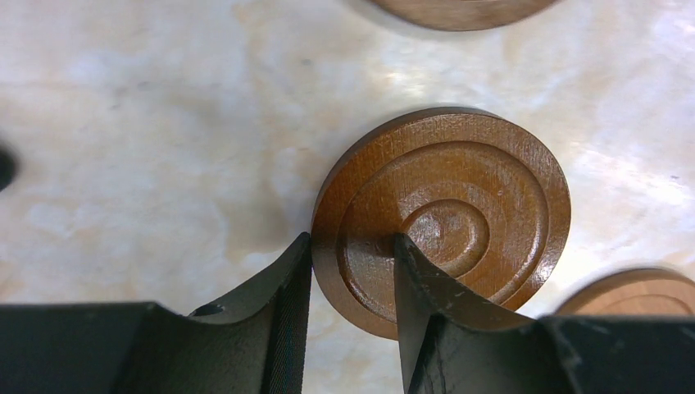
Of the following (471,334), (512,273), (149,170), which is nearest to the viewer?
(471,334)

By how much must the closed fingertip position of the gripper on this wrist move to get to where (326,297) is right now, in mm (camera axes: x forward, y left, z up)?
(4, 12, -24)

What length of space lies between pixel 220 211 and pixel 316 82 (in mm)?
65

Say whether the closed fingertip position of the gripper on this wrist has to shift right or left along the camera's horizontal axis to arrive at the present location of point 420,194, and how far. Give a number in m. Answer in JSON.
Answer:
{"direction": "right", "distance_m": 0.026}

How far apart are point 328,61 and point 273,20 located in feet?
0.073

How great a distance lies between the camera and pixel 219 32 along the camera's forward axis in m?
0.117

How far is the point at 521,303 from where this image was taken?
6.39 inches

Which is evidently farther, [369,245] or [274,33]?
[369,245]

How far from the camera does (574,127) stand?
0.142 metres

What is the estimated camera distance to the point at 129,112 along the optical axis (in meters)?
0.125

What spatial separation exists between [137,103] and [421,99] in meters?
0.102

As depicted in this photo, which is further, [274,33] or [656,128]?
[656,128]

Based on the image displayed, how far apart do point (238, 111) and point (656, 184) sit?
181 millimetres

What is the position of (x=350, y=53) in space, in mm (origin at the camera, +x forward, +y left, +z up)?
(123, 1, 50)

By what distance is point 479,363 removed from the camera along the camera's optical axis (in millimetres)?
52

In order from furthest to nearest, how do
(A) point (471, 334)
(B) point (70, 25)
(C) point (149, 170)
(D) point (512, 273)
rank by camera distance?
(D) point (512, 273) > (C) point (149, 170) > (B) point (70, 25) > (A) point (471, 334)

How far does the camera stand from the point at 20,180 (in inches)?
5.19

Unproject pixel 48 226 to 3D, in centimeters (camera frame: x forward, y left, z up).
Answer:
(14.0, 12.2, -1.2)

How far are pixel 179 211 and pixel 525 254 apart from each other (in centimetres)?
14.6

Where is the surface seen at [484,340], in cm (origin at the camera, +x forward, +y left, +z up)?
(4.6, -1.7, -1.9)

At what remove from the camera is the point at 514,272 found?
0.511ft

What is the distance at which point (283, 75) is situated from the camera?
124 mm

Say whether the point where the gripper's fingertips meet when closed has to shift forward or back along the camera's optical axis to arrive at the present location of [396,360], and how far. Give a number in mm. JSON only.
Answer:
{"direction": "forward", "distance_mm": 39}

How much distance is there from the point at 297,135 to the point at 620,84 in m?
0.127

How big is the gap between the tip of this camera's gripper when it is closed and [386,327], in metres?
0.046

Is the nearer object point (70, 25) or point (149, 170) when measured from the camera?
point (70, 25)

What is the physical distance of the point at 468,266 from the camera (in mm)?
154
